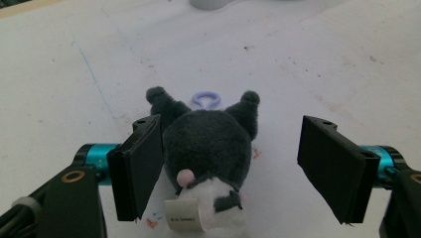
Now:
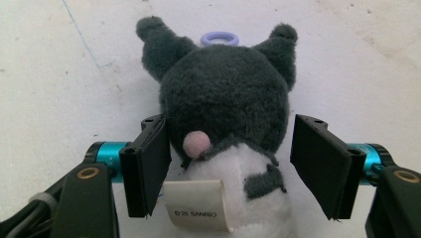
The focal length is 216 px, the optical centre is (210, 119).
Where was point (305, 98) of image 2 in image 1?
[270, 142]
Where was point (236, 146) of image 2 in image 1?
[211, 179]
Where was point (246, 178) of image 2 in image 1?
[215, 199]
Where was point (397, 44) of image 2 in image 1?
[339, 100]
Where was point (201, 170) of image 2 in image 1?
[187, 194]
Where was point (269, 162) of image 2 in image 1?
[232, 189]
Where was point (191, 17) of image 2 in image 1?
[185, 79]
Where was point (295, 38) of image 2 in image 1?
[257, 101]
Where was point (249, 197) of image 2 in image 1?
[216, 210]
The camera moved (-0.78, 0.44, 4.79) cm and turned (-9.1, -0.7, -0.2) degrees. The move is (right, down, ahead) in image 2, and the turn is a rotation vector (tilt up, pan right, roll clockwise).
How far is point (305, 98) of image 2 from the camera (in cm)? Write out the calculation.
Same point in image 1: (270, 142)
Lens distortion: small
With the camera's turn undone = (270, 142) rotated by (9.1, 0.7, 0.2) degrees = (273, 108)
Disparity in x = 273 - 305 = -32 px
Pixels from centre = 273 - 210 = 63 px
Depth = (focal length * move right - pixels from centre * move ahead) / disparity = (216 * (-0.78) - 63 * 4.79) / (-32) = (-168.48 - 301.77) / (-32) = -470.25 / (-32) = 14.7 cm
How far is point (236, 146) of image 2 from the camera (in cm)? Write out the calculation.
Same point in image 1: (211, 179)
Lens distortion: small
With the camera's turn undone = (211, 179) rotated by (9.1, 0.7, 0.2) degrees = (213, 143)
Disparity in x = 213 - 236 = -23 px
Pixels from centre = 213 - 210 = 3 px
Depth = (focal length * move right - pixels from centre * move ahead) / disparity = (216 * (-0.78) - 3 * 4.79) / (-23) = (-168.48 - 14.37) / (-23) = -182.85 / (-23) = 8.0 cm
